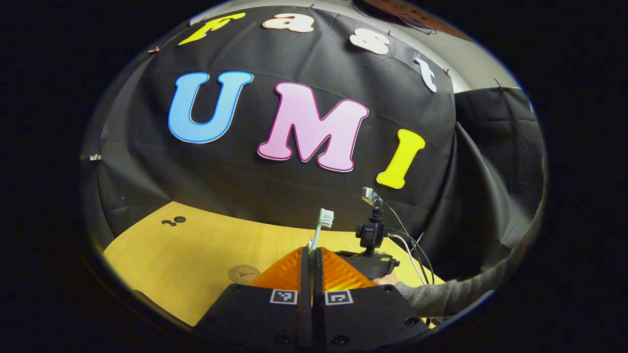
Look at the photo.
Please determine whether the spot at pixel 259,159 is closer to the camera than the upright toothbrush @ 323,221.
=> nope
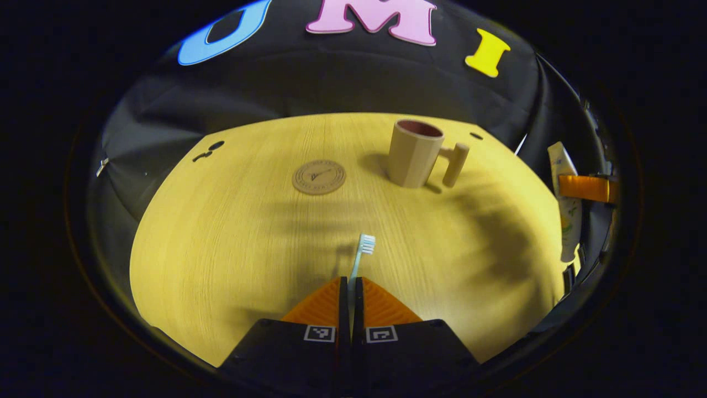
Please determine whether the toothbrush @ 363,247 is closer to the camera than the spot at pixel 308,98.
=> yep
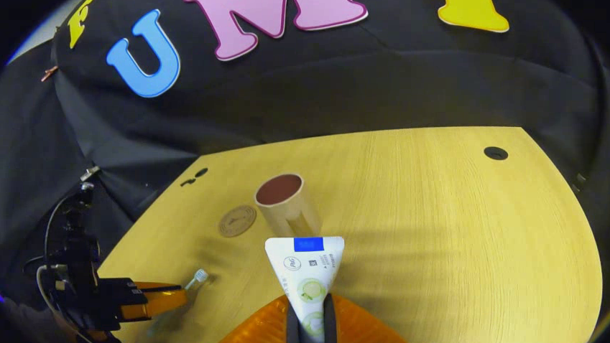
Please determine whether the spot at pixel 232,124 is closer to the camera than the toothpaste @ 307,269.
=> nope
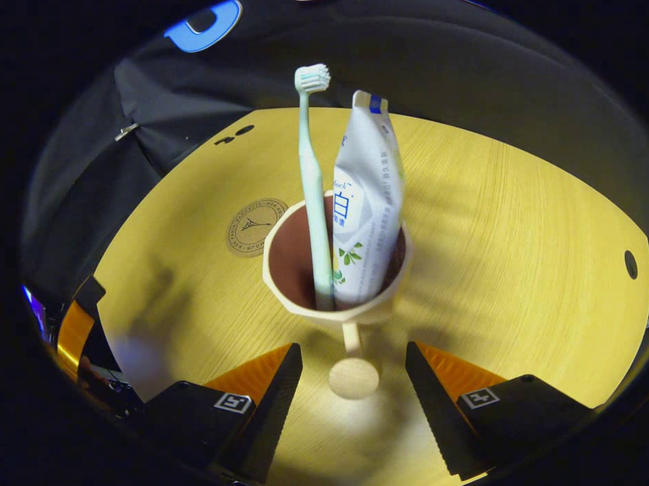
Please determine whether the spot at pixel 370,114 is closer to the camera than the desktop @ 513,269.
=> yep
